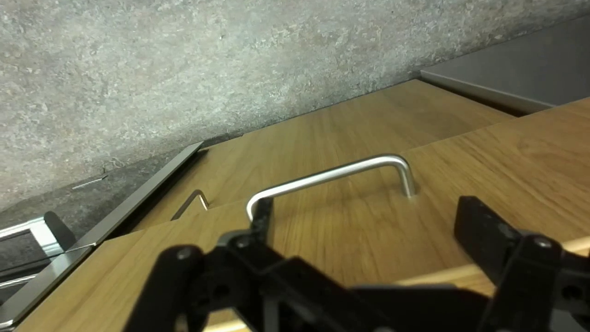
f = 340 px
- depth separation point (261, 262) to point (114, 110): 36.2 inches.
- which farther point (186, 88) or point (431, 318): Point (186, 88).
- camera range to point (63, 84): 39.5 inches.
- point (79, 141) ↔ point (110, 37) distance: 13.9 inches.
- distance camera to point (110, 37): 37.2 inches.
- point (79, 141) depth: 42.2 inches.
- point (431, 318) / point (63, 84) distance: 47.4 inches.
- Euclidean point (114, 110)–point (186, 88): 9.6 inches.
